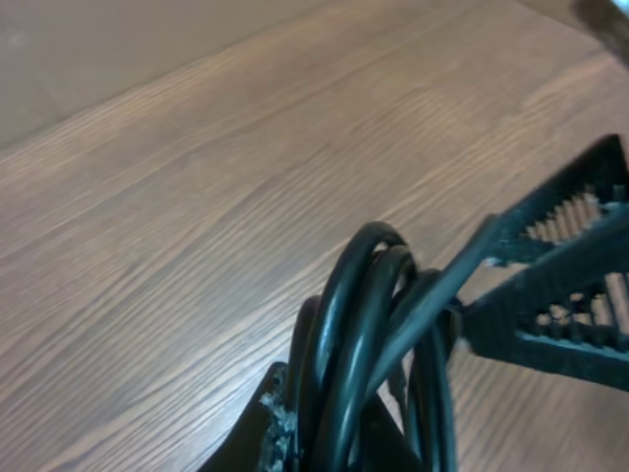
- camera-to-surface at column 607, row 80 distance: 0.624 meters.
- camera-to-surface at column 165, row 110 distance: 0.570 meters.
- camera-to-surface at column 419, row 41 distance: 0.670 meters.
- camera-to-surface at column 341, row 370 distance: 0.081 meters.
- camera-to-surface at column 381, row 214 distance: 0.476 meters.
